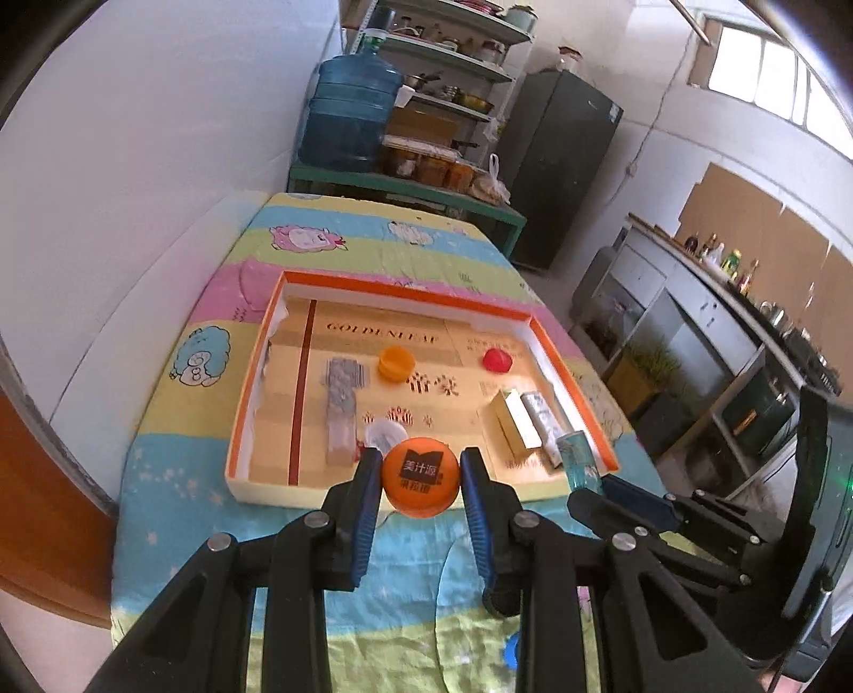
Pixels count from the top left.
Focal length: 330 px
**Question:** Tell me how far into the scene the quilt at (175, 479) sits, measured from the camera. Round it.
**Answer:** 6in

**Question:** Which is at a greater distance from the camera, the tray or the white box?
**Answer:** The white box

**Question:** From where this photo was taken, how far away is the red cap at (496, 360)? Round it.
**Answer:** 13in

**Question:** What distance separates the quilt from the white cap at (385, 432)? Round it.
**Answer:** 6in

**Question:** is the small orange cap at (395, 362) thinner than 3in across
Yes or no?
**Answer:** Yes

